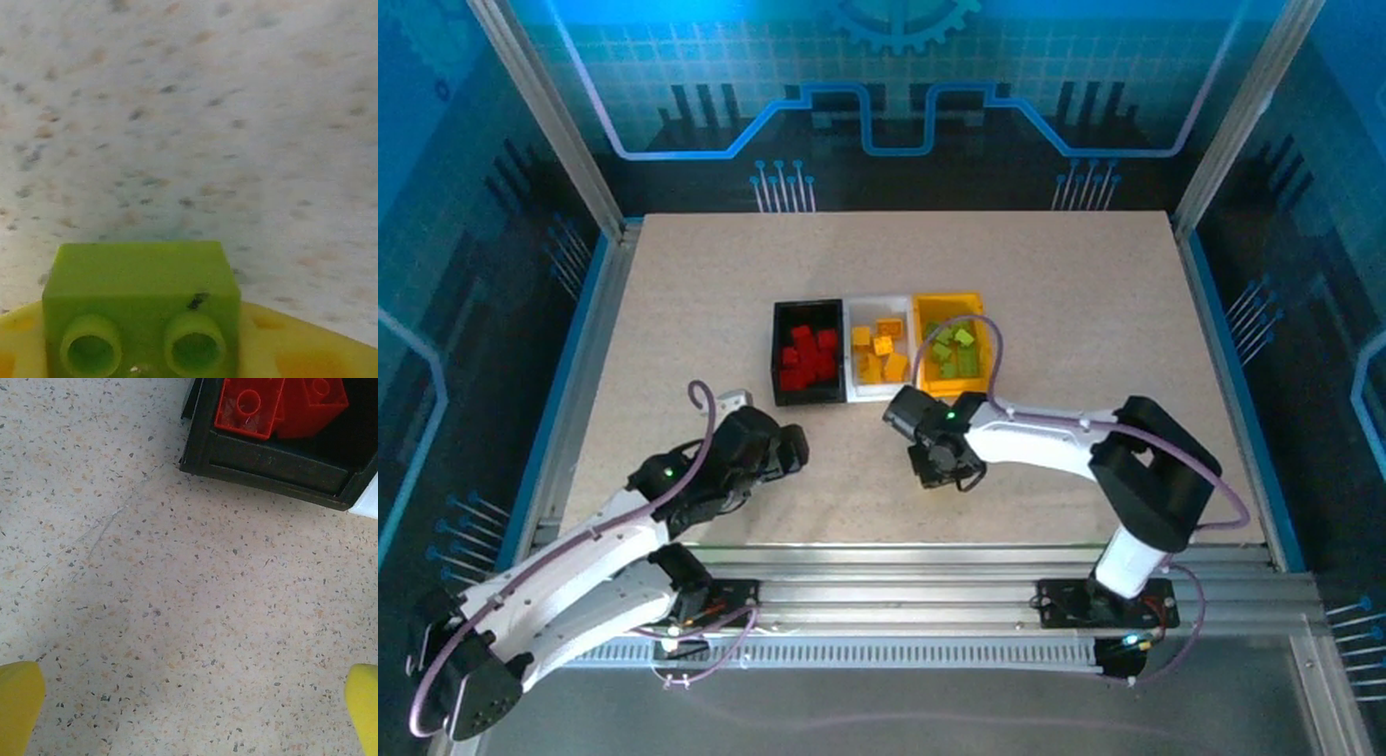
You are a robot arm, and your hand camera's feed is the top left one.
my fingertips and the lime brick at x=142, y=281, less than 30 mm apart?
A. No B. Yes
B. Yes
